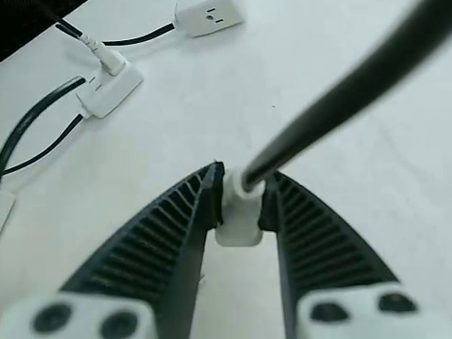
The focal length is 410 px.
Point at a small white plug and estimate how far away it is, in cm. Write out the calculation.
Location: (236, 217)
Edge pixels: (222, 206), (260, 212)
Apparent span = sqrt((260 - 222)^2 + (212 - 206)^2) = 38 px
Actual span ≈ 1.2 cm
Distance = focal length * actual span / apparent span = 410 * 1.2 / 38 = 12.9 cm
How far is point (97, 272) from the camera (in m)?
0.085
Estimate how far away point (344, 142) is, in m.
0.236
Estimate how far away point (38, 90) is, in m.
0.361
